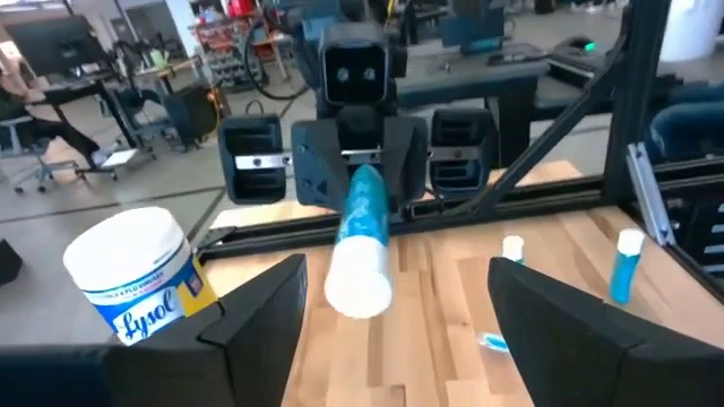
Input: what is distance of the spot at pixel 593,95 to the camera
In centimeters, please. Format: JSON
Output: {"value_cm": 51.0}
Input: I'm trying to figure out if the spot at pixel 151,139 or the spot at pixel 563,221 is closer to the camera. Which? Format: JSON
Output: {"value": "spot at pixel 563,221"}
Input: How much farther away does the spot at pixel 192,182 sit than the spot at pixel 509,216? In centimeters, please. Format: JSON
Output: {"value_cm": 267.1}
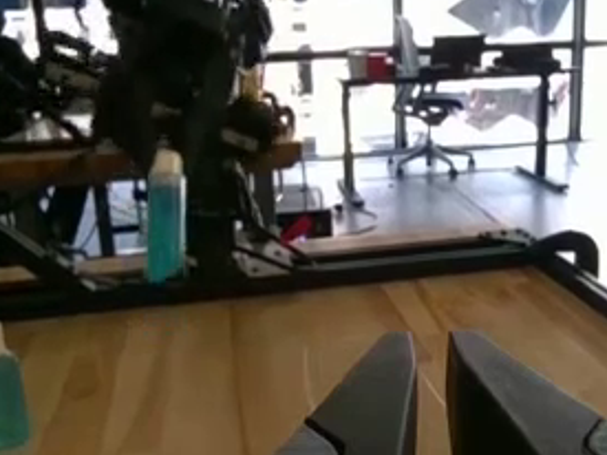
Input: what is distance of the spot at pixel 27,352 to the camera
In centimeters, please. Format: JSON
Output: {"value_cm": 67.6}
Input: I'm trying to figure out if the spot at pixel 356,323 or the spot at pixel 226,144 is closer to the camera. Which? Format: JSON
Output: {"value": "spot at pixel 226,144"}
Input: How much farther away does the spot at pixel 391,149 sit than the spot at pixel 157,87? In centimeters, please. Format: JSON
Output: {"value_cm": 377.8}
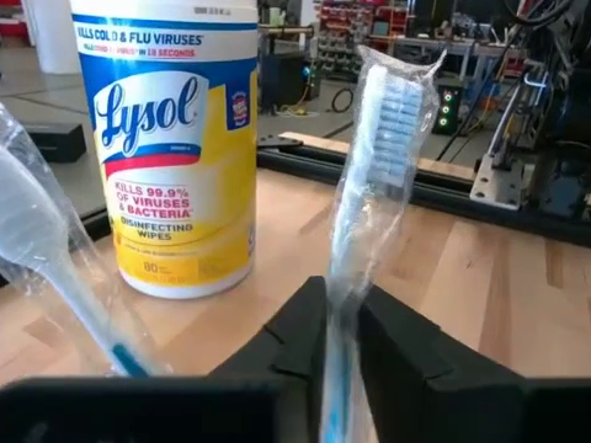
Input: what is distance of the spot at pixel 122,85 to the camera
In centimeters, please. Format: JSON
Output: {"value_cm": 21.7}
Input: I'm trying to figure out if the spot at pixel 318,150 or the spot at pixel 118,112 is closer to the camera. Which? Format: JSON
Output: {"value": "spot at pixel 118,112"}
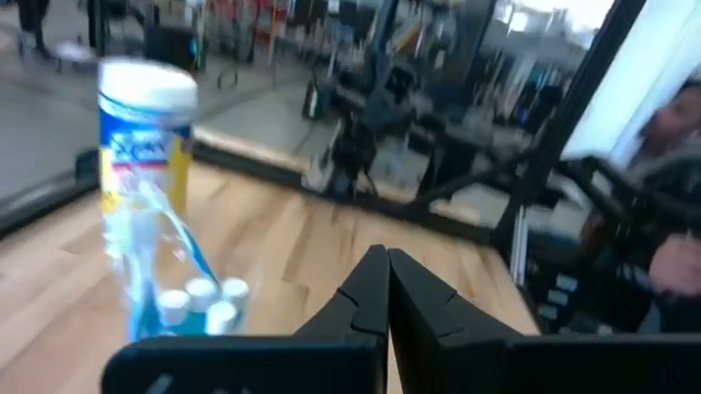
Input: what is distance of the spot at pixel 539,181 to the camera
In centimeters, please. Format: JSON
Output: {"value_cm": 69.5}
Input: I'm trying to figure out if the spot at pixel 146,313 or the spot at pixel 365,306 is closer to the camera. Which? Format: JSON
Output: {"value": "spot at pixel 365,306"}
